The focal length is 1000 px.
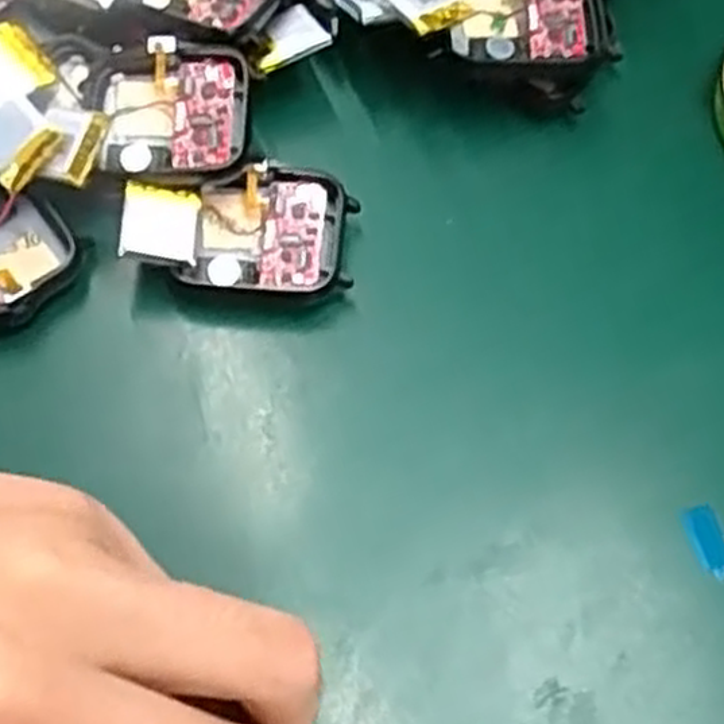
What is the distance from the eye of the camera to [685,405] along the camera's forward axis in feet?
0.81

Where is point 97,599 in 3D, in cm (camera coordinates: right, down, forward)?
(-3.9, 3.5, 14.7)

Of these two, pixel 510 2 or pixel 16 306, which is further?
pixel 510 2

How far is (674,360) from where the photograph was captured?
0.25m

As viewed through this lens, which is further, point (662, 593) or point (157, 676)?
point (662, 593)

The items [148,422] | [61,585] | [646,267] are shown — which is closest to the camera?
[61,585]

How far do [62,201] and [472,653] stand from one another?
0.483 ft

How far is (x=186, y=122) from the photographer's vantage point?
0.25 meters

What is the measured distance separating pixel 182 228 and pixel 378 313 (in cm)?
5.4

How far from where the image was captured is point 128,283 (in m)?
0.26

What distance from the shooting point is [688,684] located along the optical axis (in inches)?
8.70

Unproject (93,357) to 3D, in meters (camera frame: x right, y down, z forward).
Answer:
(-0.067, -0.001, 0.248)

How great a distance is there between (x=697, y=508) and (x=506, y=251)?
0.08 m

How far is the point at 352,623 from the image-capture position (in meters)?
0.22

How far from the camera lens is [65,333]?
0.826ft

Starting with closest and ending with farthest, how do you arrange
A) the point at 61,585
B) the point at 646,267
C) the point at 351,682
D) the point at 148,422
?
the point at 61,585 → the point at 351,682 → the point at 148,422 → the point at 646,267

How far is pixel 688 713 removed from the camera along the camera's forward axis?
218 mm

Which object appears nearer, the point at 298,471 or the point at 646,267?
the point at 298,471

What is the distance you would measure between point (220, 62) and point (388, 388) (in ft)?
0.31

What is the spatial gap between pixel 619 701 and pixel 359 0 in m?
0.18

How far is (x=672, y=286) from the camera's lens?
0.26 m

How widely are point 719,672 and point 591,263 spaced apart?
0.10 meters

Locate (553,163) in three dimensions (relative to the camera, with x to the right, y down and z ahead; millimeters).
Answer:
(51, -53, 273)
